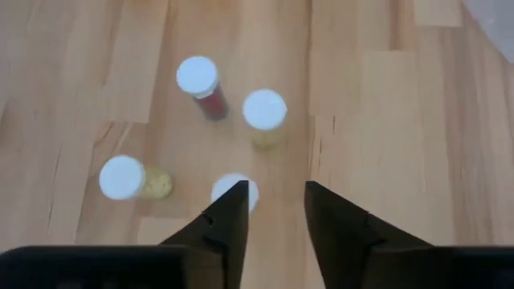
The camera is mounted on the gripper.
Measured from the camera, the white cap at <122, 173> is 157 mm away.
The breadth of the white cap at <122, 173> is about 27 mm.
